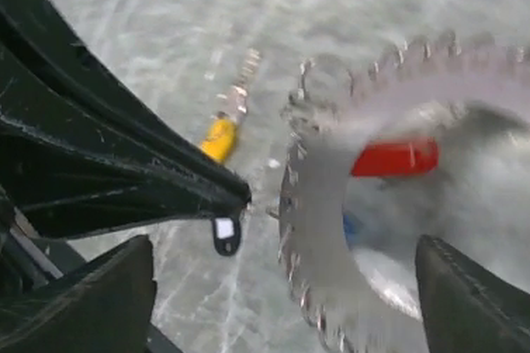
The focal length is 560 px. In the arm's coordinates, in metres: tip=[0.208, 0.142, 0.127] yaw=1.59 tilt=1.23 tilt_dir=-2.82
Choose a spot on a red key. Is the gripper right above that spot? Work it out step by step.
Red key: at (415, 156)
Spot straight below the gripper: (476, 272)
Offset right in the image ≈ -0.019 m
Offset up in the image ≈ 0.052 m
Image right, in the arm's axes = (cos(yaw), sin(yaw)) = (cos(1.59), sin(1.59)) = (-0.019, 1.000)
Image up, in the arm's axes = (-sin(yaw), cos(yaw)) = (-1.000, -0.019)
Move = offset right × image right + offset up × image up = -0.019 × (-0.019, 1.000) + 0.052 × (-1.000, -0.019) = (-0.052, -0.020) m
Target = tip + move = (0.208, 0.142) + (-0.052, -0.020) = (0.156, 0.122) m
Length of the move = √((-0.052)² + (-0.020)²) = 0.056 m
Lined up (within 0.02 m)? 0.056 ≥ 0.02, so no
